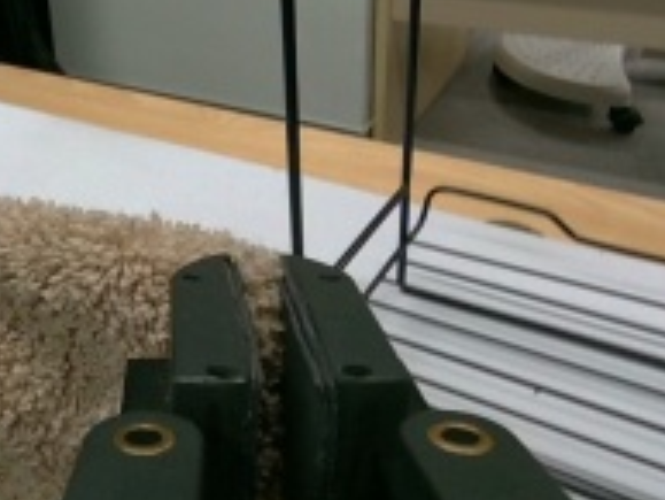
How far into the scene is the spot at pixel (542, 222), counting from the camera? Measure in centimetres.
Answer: The spot at pixel (542, 222) sits about 49.0 cm away.
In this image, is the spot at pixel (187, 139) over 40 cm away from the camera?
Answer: yes
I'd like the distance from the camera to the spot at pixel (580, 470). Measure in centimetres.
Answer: Estimated at 31.7 cm.
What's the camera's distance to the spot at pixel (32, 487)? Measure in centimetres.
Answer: About 13.4 cm from the camera.
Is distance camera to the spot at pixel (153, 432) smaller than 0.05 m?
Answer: no
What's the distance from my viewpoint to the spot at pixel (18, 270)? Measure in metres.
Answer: About 0.132 m from the camera.
